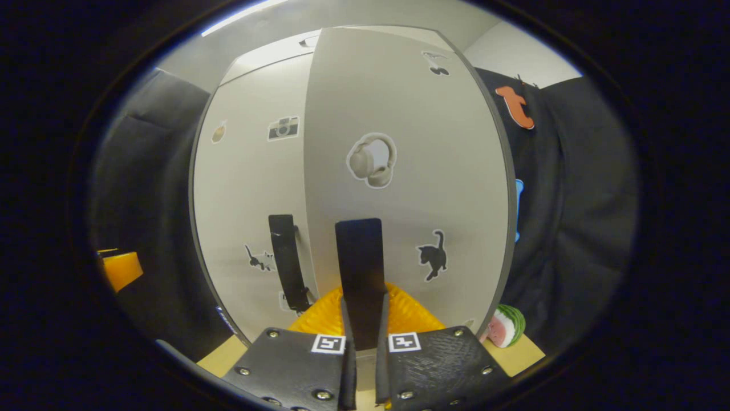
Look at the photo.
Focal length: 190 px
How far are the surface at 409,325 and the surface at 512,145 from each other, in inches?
approx. 21.4 inches
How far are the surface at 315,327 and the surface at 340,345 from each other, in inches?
approx. 1.1 inches
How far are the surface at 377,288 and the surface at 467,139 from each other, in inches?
approx. 6.9 inches
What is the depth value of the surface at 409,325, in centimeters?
approx. 8.0 centimeters
